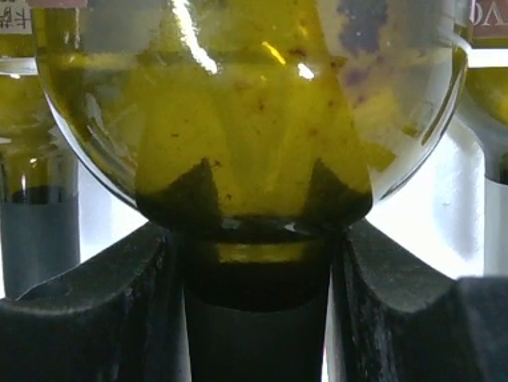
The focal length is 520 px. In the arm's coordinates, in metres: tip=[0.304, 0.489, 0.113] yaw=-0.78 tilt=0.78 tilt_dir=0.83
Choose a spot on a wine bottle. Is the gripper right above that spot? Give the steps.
Wine bottle: pixel (35, 160)
Spot straight below the gripper: (264, 191)
Error right in the image ≈ -0.083 m
Error up in the image ≈ 0.005 m
Image right, in the arm's axes = (cos(yaw), sin(yaw)) = (cos(-0.78), sin(-0.78)) = (0.711, -0.703)
Image up, in the arm's axes = (-sin(yaw), cos(yaw)) = (0.703, 0.711)
Move = error right * image right + error up * image up = -0.083 * (0.711, -0.703) + 0.005 * (0.703, 0.711) = (-0.055, 0.062) m
New position = tip + move = (0.304, 0.489) + (-0.055, 0.062) = (0.249, 0.551) m
Distance to move = sqrt((-0.055)^2 + 0.062^2) = 0.083 m
Lined up (within 0.02 m)? 0.083 >= 0.02, so no
